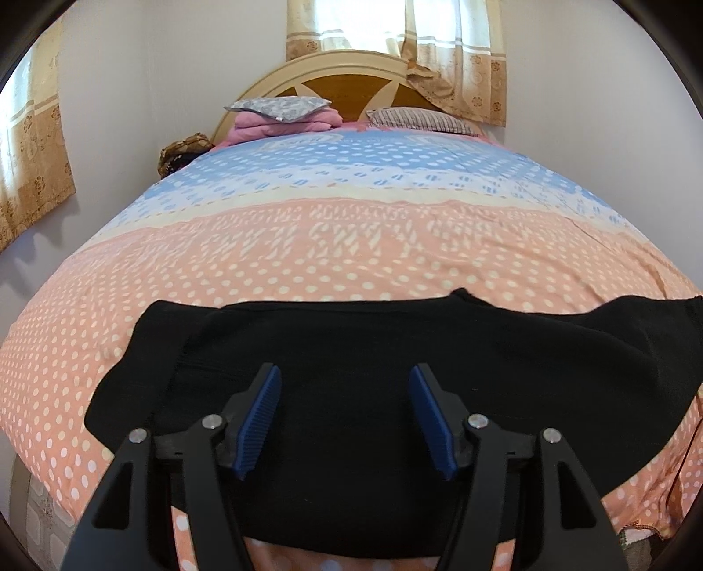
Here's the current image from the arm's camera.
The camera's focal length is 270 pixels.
**Question:** Can you see whether the point at <520, 386> or the point at <411, 223> is farther from the camera?
**Answer:** The point at <411, 223>

**Question:** For my depth test, please say which of the point at <352, 99> and the point at <441, 462> is the farther object.
**Answer:** The point at <352, 99>

**Question:** Give an estimate of the distance between the point at <352, 99> and the point at <403, 445>. I need it in inches.
**Answer:** Approx. 73.8 inches

**Question:** Could you estimate how far the point at <127, 371> is from the camera in inches?
**Answer:** Approx. 5.5 inches

**Question:** What's the straight distance from the point at <411, 223> over to the point at <520, 386> in inches?
**Answer:** Approx. 9.8 inches

